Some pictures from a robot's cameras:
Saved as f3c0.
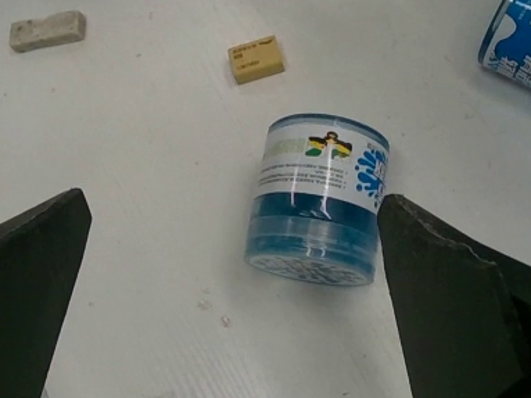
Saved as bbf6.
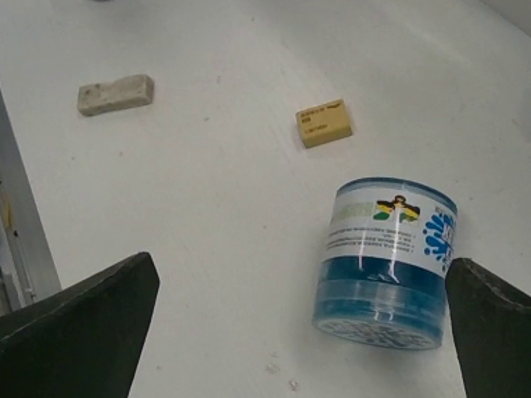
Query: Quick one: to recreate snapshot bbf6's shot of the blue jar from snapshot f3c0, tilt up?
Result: yes
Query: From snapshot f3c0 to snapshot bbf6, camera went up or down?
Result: up
